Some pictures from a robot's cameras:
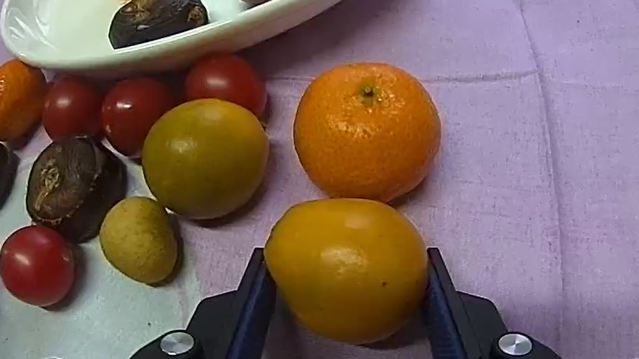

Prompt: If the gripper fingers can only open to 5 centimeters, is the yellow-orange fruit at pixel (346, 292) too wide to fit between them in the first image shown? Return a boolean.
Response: false

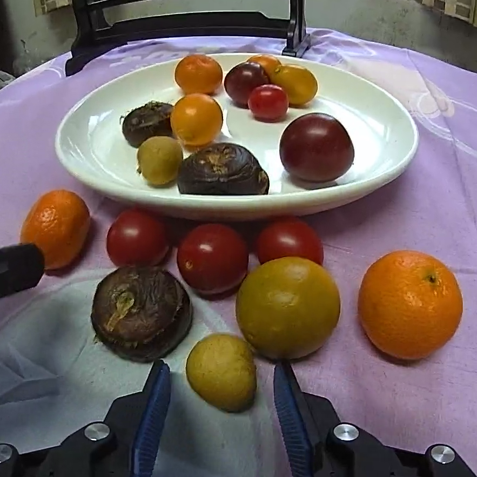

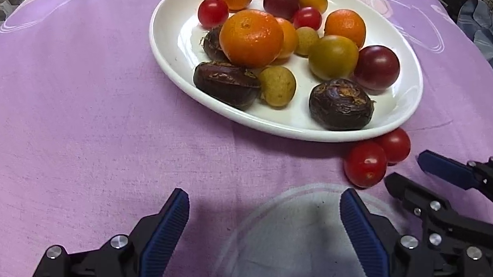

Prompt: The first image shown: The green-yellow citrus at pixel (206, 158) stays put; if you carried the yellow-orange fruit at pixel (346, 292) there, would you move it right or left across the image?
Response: left

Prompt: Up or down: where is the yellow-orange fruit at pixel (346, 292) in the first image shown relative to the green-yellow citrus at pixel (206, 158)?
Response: down

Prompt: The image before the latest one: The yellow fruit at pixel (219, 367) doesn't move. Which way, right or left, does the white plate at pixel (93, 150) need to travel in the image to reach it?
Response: right

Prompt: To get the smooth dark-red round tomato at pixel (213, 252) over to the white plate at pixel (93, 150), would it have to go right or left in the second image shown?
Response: left

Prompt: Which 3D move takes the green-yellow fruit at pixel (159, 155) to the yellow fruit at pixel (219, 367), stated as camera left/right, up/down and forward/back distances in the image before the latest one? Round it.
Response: right 3 centimeters, down 10 centimeters, back 7 centimeters

